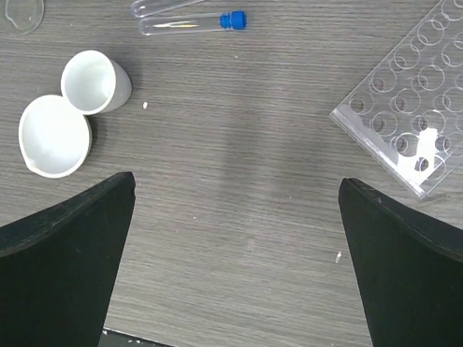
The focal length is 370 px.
I need the distance between the fingertips and the small white round dish located at 54,132. Roughly is fine.

8 in

what's the forward distance to the blue cap located at 235,20 from the fingertips along the gripper's pointing direction
Roughly is fine.

6 in

